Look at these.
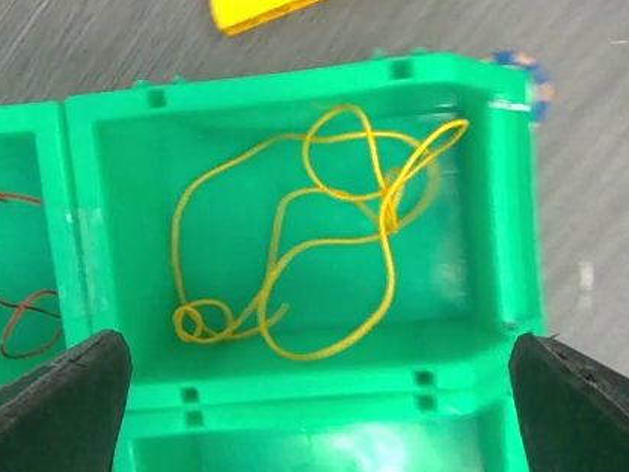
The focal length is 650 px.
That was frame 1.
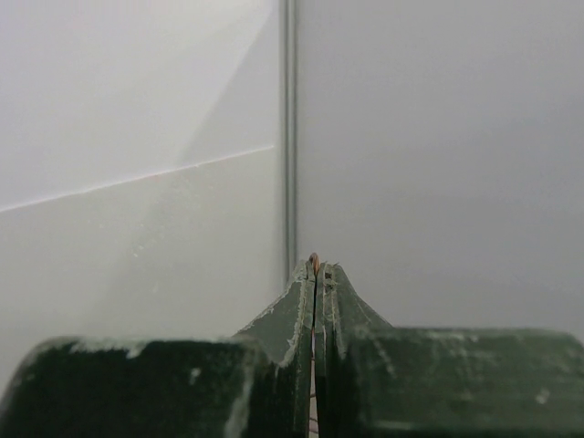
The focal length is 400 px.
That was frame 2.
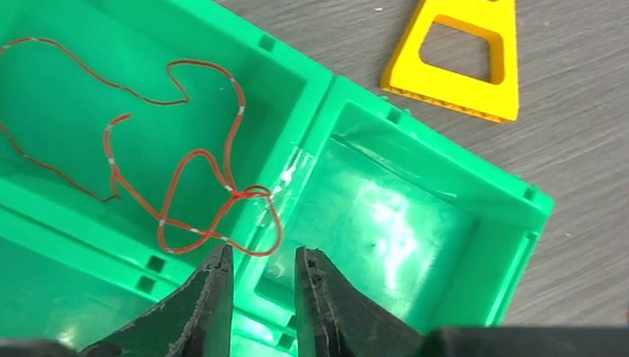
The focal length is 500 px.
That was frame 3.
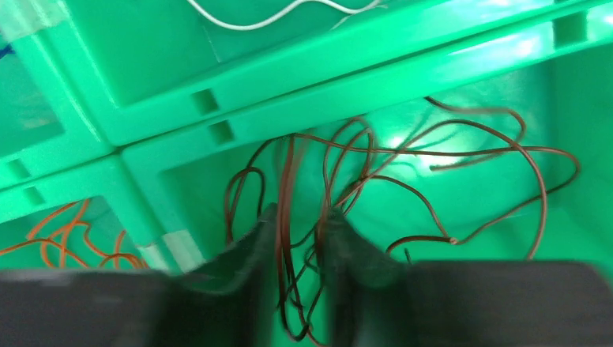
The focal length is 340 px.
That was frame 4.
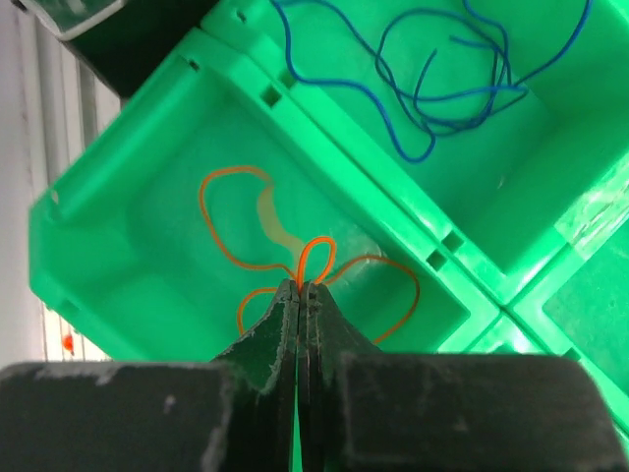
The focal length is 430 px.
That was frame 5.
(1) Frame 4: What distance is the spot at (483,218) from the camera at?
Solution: It's about 18.1 cm away.
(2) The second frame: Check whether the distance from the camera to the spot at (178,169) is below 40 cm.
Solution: Nope.
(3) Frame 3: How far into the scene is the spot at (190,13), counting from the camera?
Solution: It's 21.8 cm away.
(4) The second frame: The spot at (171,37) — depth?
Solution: The spot at (171,37) sits about 66.2 cm away.
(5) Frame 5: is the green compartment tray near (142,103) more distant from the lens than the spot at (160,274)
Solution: Nope.
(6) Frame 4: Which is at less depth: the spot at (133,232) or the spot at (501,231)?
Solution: That's the spot at (133,232).
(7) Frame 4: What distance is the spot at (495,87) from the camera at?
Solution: About 15.2 cm.
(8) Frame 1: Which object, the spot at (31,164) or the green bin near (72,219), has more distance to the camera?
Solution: The spot at (31,164), by depth.
